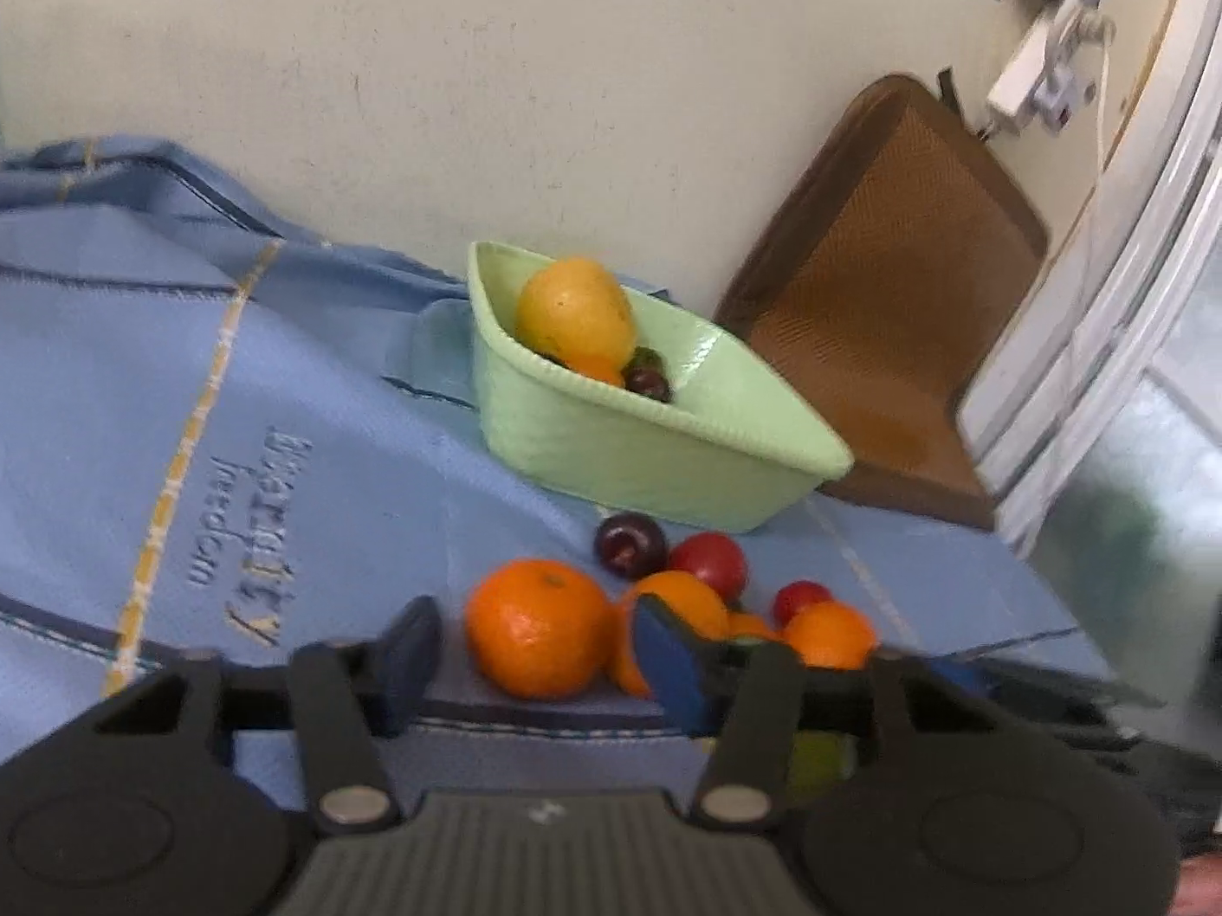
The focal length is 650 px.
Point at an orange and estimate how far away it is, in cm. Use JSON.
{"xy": [536, 627], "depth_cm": 15.3}
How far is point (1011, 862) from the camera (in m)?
0.040
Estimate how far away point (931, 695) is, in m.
0.081
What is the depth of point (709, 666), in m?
0.107
